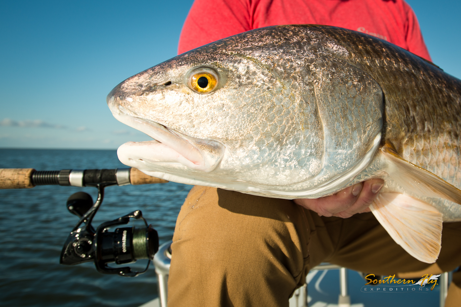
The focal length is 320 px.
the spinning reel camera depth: 399mm
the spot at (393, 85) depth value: 269mm
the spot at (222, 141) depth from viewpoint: 227mm
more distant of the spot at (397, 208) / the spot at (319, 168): The spot at (397, 208)
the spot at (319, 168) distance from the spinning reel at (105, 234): 291mm
